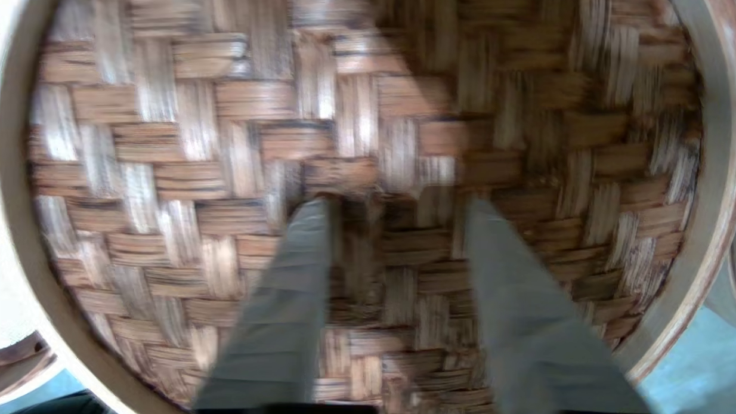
Q1. What's the distance between pixel (643, 73) and pixel (408, 348)? Answer in inches.
A1. 5.2

Q2. In terms of depth, which comes first from the camera: pixel (402, 367) or the lid at (219, 144)?
A2. lid at (219, 144)

Q3. distance from the lid at (219, 144) to pixel (486, 161)? Answer in inches.
A3. 3.6

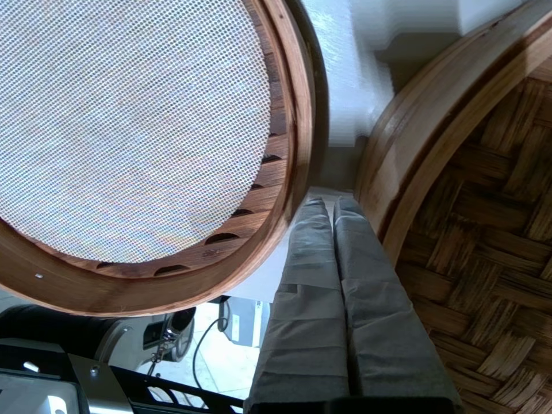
Q4. What's the distance between pixel (16, 218) and pixel (121, 283)? Answer in inches.
A4. 3.2

Q5. In terms of depth, which comes first from the camera: pixel (439, 129) or pixel (125, 282)?
A5. pixel (439, 129)

Q6. distance from pixel (125, 282) to pixel (404, 225)? Answer in inches.
A6. 7.8

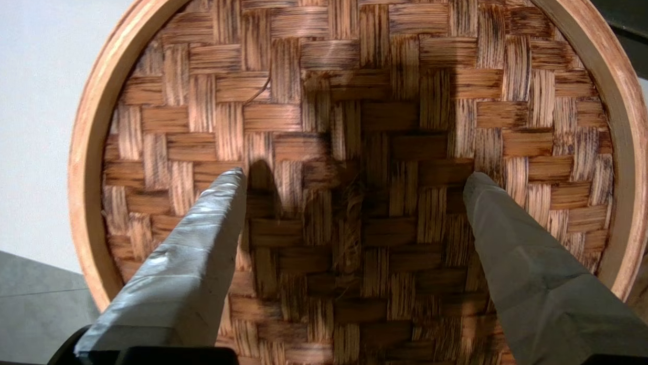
Q7. What's the distance between the lid at (357, 61) and pixel (265, 349)? Answer in inches.
A7. 5.8

Q8. In terms of depth, which comes first from the camera: the lid at (357, 61) or pixel (265, 349)?
A8. lid at (357, 61)

Q9. distance from pixel (257, 278) to the small dark knot at (349, 224)? Answer in inches.
A9. 2.1

